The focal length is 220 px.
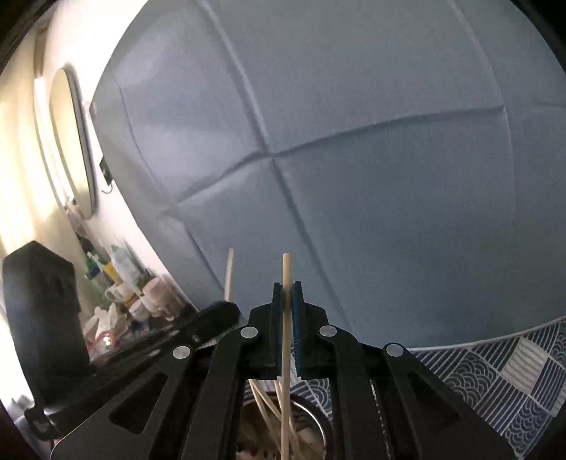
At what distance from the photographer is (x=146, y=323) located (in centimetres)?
47.7

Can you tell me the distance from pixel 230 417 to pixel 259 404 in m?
0.14

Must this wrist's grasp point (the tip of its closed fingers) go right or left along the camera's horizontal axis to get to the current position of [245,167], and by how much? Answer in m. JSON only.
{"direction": "left", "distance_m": 0.037}

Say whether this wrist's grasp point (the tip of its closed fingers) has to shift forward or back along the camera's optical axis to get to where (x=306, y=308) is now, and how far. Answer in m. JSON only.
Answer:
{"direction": "back", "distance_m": 0.032}

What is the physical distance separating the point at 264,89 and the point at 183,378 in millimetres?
196

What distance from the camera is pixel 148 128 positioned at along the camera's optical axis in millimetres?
233

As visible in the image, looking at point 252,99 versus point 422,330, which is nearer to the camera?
point 252,99

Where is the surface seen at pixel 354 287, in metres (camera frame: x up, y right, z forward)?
(-0.061, 0.083, 0.233)

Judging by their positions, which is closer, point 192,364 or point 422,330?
point 192,364

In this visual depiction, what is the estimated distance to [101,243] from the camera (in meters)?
0.66

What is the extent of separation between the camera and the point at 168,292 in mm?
469

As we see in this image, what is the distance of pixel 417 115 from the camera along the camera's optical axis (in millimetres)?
117

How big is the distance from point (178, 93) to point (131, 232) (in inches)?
15.69

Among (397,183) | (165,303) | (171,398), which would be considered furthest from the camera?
(165,303)

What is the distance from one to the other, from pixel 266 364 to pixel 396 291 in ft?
0.64

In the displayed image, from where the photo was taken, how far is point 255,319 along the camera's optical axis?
3.55 inches

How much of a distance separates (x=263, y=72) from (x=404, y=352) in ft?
0.68

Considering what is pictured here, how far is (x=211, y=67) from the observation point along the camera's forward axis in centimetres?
15.6

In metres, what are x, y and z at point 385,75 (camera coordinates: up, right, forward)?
(0.112, 0.073, 0.111)

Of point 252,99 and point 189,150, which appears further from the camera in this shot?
point 189,150

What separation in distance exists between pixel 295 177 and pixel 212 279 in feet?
0.84

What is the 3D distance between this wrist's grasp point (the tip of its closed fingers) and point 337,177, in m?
0.10

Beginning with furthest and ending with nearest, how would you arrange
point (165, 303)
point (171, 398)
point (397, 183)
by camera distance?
point (165, 303) > point (397, 183) > point (171, 398)

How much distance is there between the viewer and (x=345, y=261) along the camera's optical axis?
21.8 cm

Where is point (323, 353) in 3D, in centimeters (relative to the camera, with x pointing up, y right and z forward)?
(-4.4, 1.5, 7.1)

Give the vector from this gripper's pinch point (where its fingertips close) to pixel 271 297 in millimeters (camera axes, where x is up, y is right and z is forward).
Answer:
(-59, -18, 186)

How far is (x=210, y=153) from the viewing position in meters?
0.21
